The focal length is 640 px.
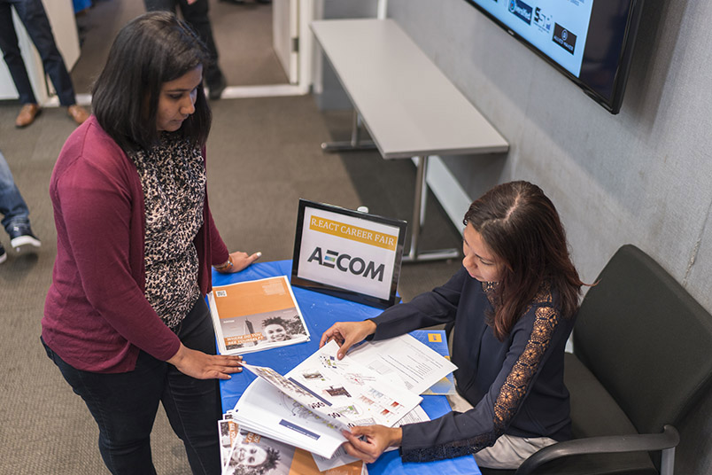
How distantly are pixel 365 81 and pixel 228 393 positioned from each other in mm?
2308

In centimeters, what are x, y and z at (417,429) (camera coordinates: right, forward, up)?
(14, 144, -43)

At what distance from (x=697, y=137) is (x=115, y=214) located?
158cm

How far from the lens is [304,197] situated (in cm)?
381

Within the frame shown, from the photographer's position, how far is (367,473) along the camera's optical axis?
1409 millimetres

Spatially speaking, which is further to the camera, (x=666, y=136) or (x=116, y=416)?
(x=666, y=136)

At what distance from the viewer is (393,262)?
6.09ft

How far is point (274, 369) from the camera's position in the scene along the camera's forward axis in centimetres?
163

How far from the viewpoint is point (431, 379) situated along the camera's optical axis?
64.0 inches

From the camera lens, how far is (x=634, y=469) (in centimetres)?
170

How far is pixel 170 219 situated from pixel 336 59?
2.45 metres

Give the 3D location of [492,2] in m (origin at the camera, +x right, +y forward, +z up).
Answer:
(0.61, 2.85, 1.04)

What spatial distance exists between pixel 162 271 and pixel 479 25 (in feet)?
7.48

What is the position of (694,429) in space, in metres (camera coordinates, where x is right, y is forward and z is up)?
(0.98, 1.85, -0.55)

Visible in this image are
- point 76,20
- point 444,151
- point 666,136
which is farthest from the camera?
point 76,20

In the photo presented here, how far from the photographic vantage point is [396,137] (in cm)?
294

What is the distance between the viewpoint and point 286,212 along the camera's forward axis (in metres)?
3.72

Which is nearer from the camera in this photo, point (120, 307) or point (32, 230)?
point (120, 307)

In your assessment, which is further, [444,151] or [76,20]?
[76,20]

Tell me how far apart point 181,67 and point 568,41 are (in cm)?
149

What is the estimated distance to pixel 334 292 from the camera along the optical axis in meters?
1.93

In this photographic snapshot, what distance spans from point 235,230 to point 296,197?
0.50 meters

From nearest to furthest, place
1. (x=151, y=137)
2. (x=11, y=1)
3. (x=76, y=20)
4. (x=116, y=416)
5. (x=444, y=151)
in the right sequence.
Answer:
(x=151, y=137) < (x=116, y=416) < (x=444, y=151) < (x=11, y=1) < (x=76, y=20)
